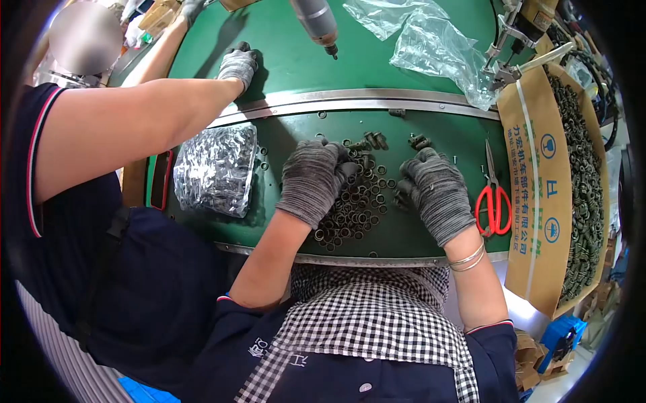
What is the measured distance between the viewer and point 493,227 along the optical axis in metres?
0.262

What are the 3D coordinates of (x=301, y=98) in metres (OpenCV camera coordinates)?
(-0.034, -0.181, 0.354)

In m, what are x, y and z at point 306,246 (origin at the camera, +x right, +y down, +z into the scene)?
(-0.023, 0.084, 0.340)

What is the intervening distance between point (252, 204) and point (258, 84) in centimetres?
24.9

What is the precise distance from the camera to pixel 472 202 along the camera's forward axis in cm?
28.5

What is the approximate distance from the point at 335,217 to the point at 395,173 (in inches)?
4.70

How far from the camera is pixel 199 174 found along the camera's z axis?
32.6cm

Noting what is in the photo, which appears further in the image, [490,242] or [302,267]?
[302,267]

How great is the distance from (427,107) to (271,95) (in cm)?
30.3

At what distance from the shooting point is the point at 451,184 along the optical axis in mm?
215

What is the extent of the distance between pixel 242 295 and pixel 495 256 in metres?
0.438

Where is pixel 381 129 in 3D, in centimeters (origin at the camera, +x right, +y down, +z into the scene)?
(10.3, -11.3, 32.5)

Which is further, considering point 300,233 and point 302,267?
point 302,267

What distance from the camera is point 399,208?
30.6 cm

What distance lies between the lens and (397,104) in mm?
314

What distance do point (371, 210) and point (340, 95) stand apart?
8.15 inches

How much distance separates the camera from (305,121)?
13.99 inches

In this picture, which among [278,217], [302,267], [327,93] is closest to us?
[278,217]

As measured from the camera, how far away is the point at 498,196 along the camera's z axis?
0.266 metres

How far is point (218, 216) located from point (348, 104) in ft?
1.081

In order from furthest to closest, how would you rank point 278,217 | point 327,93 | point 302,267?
point 302,267 > point 327,93 > point 278,217

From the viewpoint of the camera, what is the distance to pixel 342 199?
1.058 ft
